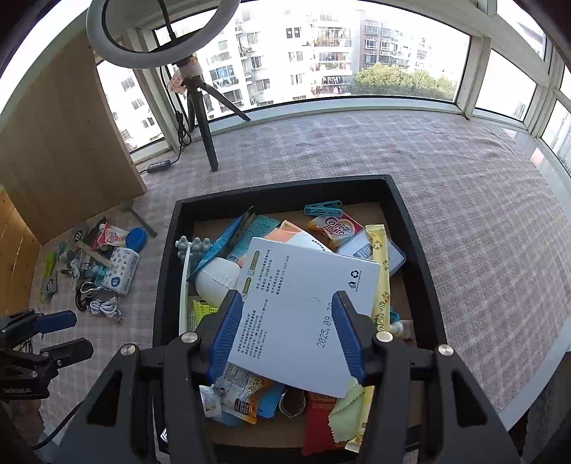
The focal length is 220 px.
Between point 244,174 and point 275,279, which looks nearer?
point 275,279

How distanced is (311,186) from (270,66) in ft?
1.064

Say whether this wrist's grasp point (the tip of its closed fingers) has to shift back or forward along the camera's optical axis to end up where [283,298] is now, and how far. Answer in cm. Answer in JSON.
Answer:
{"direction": "forward", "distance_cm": 4.3}

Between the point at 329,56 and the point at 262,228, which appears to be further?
the point at 329,56

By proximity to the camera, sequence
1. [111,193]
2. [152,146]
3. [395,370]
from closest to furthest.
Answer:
[395,370], [111,193], [152,146]

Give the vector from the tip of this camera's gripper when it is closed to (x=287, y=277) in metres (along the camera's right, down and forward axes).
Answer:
(0.000, -0.004, 0.049)

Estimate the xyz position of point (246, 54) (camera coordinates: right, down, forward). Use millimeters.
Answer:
(-83, -384, 336)

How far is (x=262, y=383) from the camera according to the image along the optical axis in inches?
6.72

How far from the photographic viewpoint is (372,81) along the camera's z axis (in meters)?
0.413

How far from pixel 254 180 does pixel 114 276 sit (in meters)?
0.281

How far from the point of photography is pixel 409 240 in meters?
0.224

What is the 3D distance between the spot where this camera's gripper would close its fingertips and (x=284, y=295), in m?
0.045

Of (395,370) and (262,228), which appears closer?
(395,370)

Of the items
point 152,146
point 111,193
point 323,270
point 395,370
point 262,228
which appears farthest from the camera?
point 152,146

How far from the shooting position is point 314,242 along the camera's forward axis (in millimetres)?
233

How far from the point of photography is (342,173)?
0.344 meters

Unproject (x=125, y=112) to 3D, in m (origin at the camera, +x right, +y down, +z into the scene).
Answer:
(-0.384, -0.298, 0.353)

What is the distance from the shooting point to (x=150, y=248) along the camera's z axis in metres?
0.308

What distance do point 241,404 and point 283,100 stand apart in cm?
55.9

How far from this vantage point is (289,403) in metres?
0.174

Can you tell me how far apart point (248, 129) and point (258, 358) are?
44.7 cm

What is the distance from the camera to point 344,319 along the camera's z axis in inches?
3.66

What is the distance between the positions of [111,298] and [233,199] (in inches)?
10.40

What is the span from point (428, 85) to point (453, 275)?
1.781 feet

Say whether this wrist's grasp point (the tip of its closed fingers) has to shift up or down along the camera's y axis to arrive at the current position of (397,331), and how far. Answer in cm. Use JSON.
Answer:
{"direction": "down", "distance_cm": 5.5}

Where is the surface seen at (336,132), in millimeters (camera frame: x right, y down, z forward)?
(103, -218, 409)

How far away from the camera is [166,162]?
0.404 metres
